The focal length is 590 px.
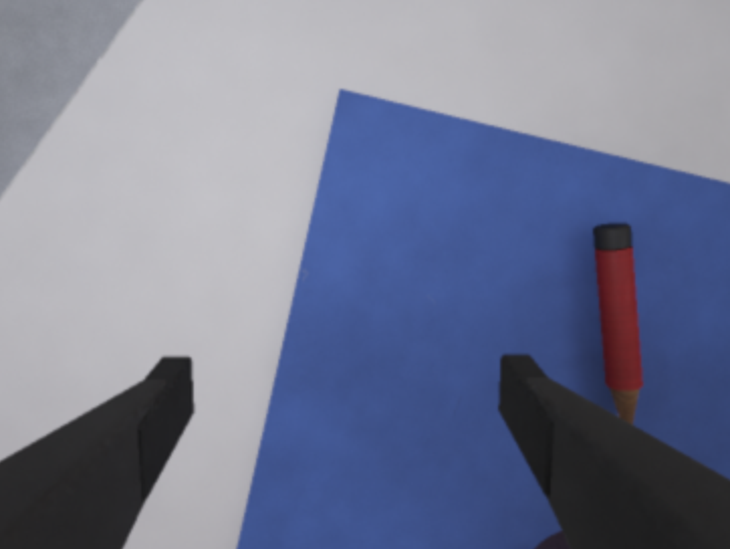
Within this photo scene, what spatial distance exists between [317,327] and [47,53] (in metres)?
0.82

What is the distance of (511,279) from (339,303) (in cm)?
8.6

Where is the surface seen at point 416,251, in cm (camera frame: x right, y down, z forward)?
(2.5, -1.2, 29.0)

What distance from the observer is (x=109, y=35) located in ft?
2.85

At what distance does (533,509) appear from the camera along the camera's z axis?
0.32 meters

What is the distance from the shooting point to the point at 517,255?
11.54 inches

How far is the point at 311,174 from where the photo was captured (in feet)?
0.93

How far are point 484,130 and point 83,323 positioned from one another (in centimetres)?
21.8

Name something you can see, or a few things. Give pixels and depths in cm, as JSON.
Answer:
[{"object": "marker", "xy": [618, 315], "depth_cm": 28.5}]

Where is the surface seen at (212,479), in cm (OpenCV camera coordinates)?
(-7.8, 10.4, 30.9)

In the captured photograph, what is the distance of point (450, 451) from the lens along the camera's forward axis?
1.019 feet

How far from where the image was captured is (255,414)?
0.996 feet

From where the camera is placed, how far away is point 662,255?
297 mm

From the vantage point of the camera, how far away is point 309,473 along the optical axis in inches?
12.15
